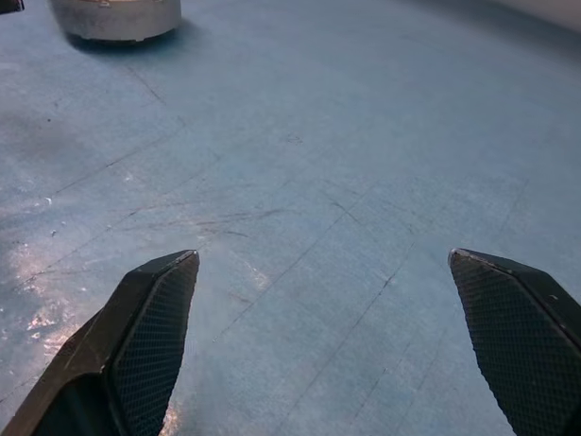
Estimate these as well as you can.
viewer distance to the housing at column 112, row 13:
0.266 m.
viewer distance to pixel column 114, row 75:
0.257 m.
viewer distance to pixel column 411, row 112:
0.274 m.
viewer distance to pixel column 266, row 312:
0.151 m.
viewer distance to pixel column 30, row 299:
0.141 m.
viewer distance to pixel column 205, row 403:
0.125 m.
